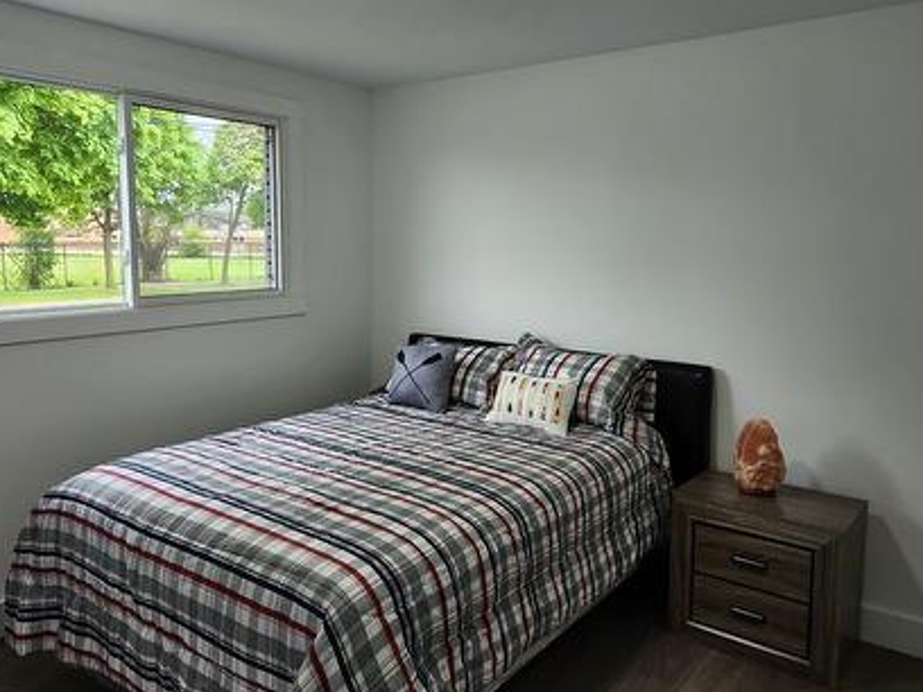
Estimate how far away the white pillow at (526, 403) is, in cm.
305.1
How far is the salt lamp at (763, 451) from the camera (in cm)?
267.8
